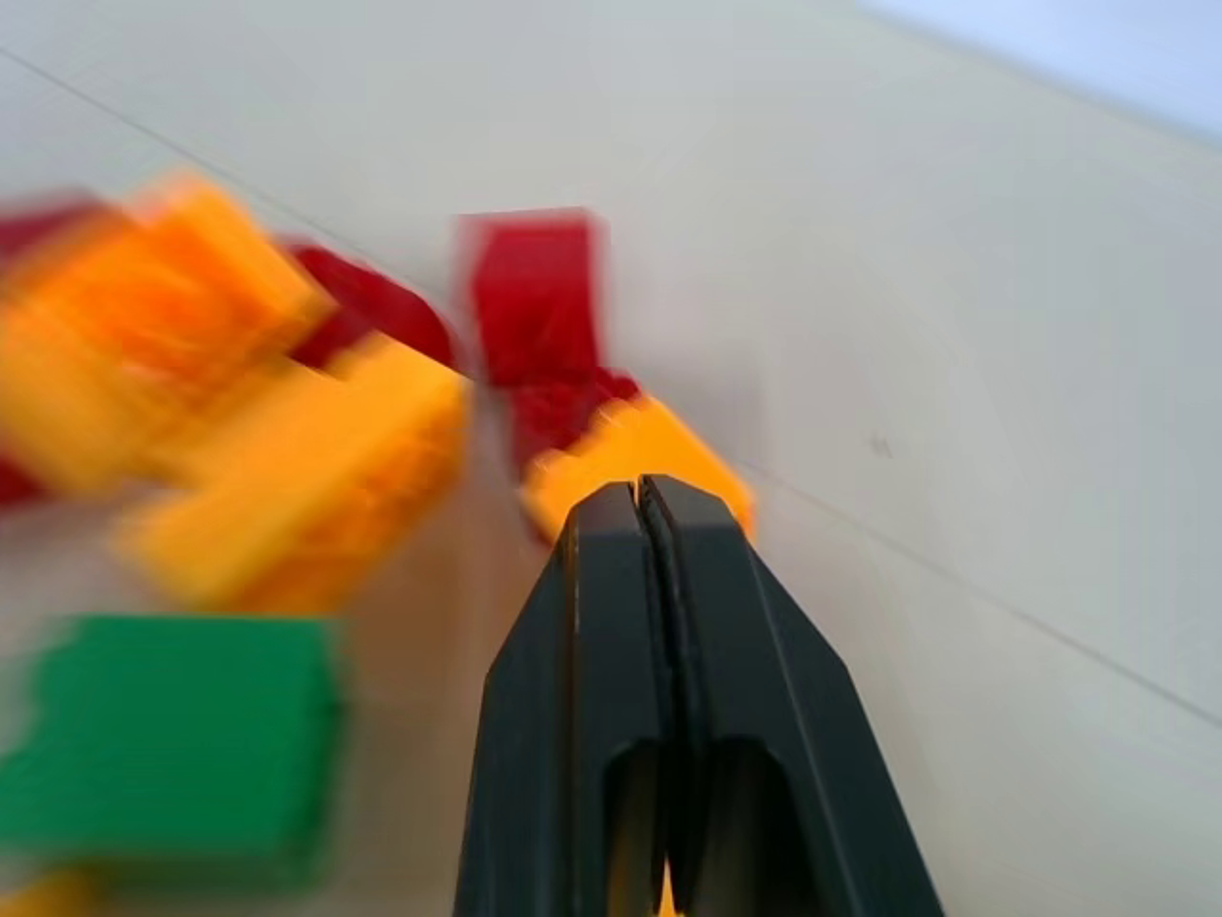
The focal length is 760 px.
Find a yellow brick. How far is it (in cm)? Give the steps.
Pixel: (634, 455)
Endpoints: (529, 468), (730, 466)
Size in pixels = √((730 − 529)² + (468 − 466)²) = 201 px
Real size ≈ 3.5 cm
Depth = focal length × real size ÷ size in pixels = 760 × 3.5 ÷ 201 = 13.2 cm
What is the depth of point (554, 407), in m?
0.147
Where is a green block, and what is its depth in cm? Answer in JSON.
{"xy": [172, 734], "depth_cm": 9.1}
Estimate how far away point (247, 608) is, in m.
0.115
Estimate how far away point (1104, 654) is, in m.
0.152
